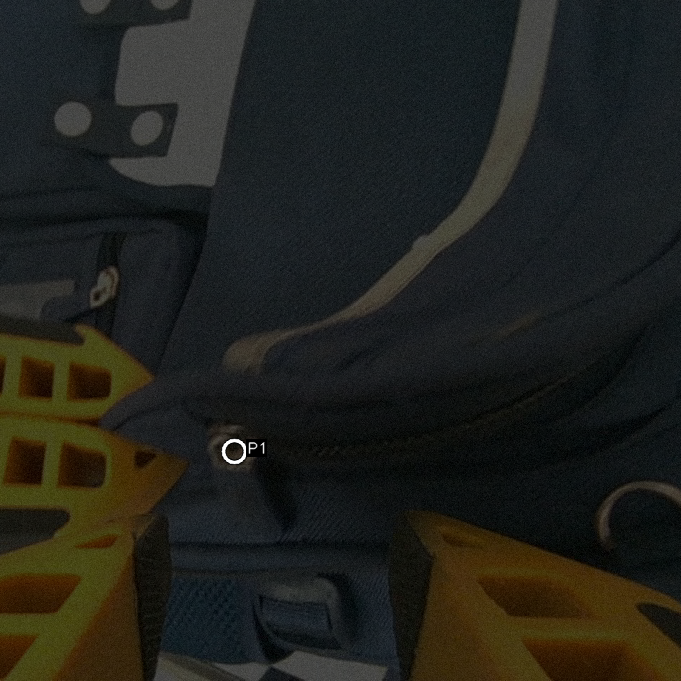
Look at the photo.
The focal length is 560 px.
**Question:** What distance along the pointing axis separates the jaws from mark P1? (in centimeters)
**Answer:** 1.7 centimeters

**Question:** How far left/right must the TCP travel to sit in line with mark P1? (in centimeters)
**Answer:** Left 0.9 centimeters

